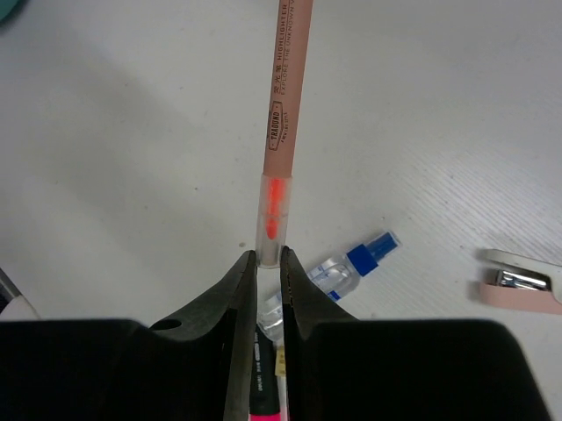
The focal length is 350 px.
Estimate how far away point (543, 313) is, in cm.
24.0
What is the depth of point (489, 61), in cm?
27.9
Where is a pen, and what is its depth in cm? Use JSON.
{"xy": [272, 239], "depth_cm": 13.8}
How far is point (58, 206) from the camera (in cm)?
36.3
